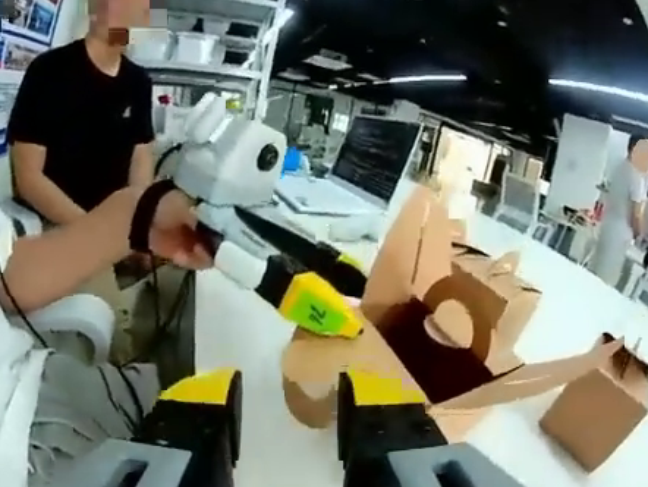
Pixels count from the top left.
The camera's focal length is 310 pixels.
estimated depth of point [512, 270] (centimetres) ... 32
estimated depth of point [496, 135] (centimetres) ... 491
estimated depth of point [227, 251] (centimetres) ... 18
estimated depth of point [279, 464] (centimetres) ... 16
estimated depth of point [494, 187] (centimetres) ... 478
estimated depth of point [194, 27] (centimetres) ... 269
